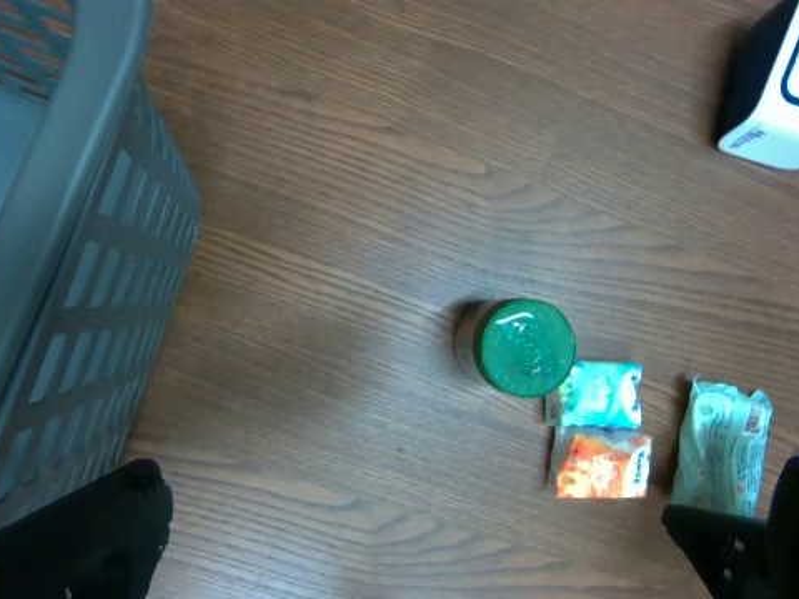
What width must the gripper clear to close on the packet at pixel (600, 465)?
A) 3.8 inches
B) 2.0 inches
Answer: B
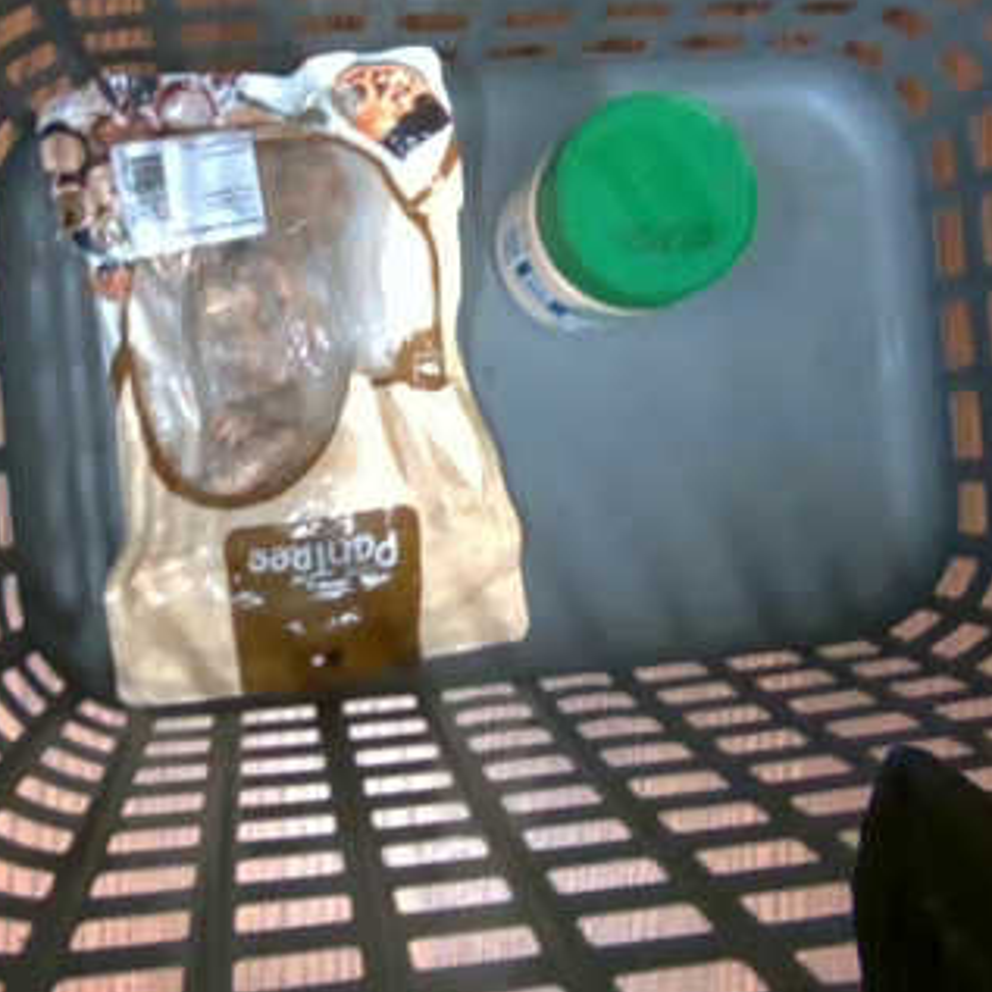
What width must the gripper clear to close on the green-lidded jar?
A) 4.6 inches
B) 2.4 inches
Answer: B
